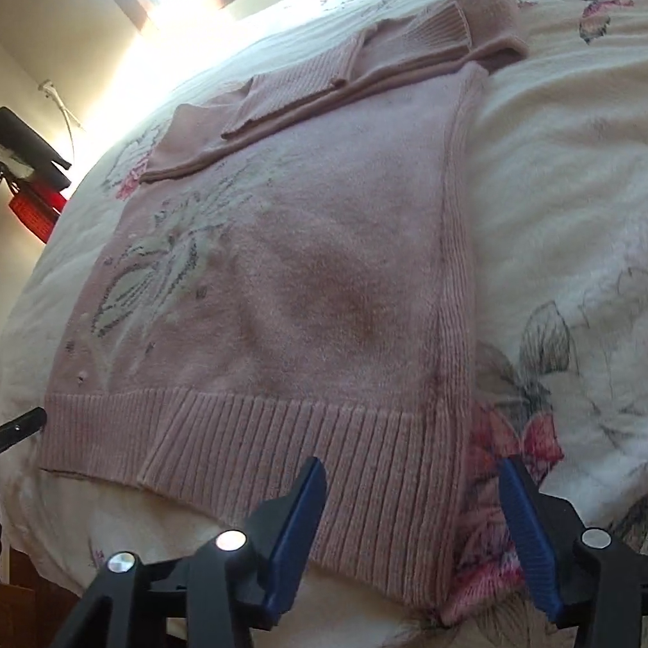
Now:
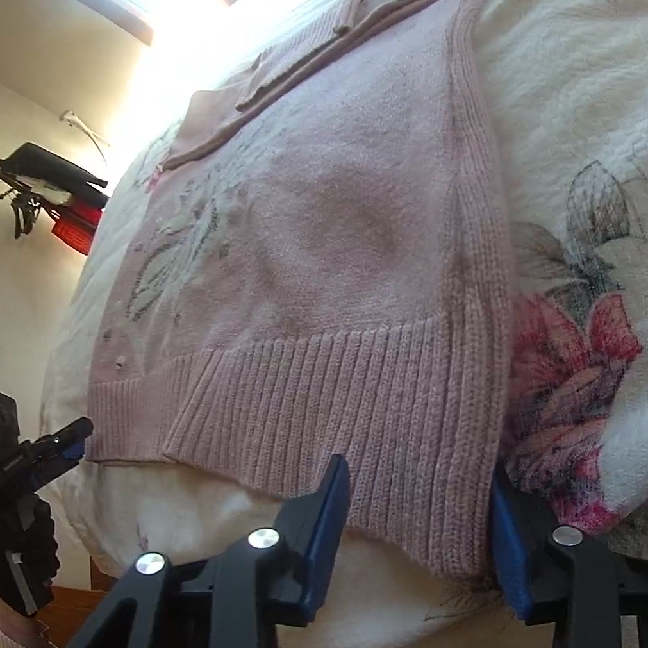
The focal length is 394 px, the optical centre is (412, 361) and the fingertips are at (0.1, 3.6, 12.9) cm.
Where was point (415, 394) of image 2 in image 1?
[390, 471]
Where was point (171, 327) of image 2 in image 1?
[142, 355]
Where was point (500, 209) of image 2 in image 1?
[470, 335]
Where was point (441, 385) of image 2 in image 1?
[415, 469]
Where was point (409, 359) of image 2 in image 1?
[384, 441]
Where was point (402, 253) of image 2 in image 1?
[381, 346]
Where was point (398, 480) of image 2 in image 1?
[370, 534]
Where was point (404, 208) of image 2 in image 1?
[387, 307]
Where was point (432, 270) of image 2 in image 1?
[411, 375]
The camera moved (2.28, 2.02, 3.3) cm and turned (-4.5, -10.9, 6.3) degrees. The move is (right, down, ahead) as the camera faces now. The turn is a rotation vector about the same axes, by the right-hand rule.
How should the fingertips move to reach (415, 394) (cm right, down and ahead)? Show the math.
In image 1: (390, 471)
Lens distortion: small
With the camera's turn undone = (390, 471) rotated by (4.5, 10.9, -6.3) degrees = (475, 437)
Shift in x = 475 - 415 = 60 px
Pixels from centre = 475 - 412 = 63 px
Depth = (focal length · move right - pixels from centre · move ahead) / shift = (394 · 2.28 - 63 · 3.3) / 60 = (898.32 - 207.9) / 60 = 690.42 / 60 = 11.5 cm
Right of the camera = (x - centre x) · depth / focal length = (415 - 412) · 11.5 / 394 = 0.1 cm
Down from the camera = (y - centre y) · depth / focal length = (394 - 361) · 11.5 / 394 = 1.0 cm
From the fingertips = (right, down, depth) - fingertips = (0.1, 1.0, 11.5) - (0.1, 3.6, 12.9) = (0.0, -2.6, -1.4) cm
If I closed now, would that point be between the fingertips? no
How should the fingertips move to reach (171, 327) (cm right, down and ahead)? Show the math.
In image 1: (142, 355)
Lens distortion: too large to triangulate
Estimated depth ≈ 26.6 cm
Right of the camera ≈ -18.8 cm
Down from the camera ≈ -2.7 cm
From the fingertips = (right, down, depth) - fingertips = (-18.8, -2.7, 26.6) - (0.1, 3.6, 12.9) = (-18.9, -6.3, 13.7) cm
If I closed now, would that point be between the fingertips? no
